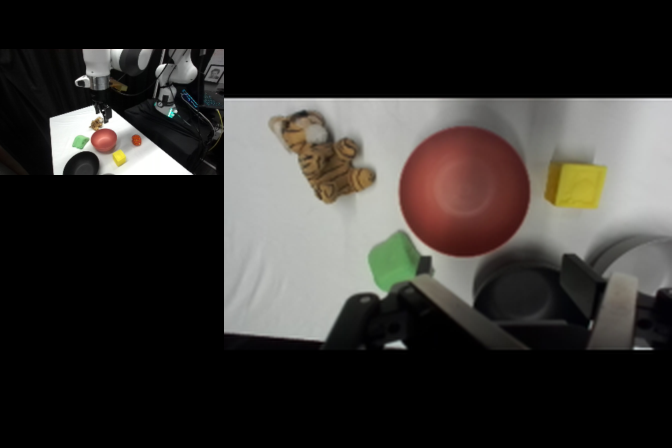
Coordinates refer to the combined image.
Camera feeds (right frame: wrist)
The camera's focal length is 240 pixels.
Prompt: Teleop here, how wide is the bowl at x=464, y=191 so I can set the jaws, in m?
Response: 0.176 m.

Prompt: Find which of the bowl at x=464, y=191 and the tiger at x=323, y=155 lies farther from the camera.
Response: The bowl.

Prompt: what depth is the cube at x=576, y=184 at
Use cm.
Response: 31.8 cm.

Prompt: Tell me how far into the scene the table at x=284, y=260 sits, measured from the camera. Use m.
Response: 0.444 m.

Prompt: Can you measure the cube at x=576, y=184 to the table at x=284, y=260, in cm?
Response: 50.0 cm.

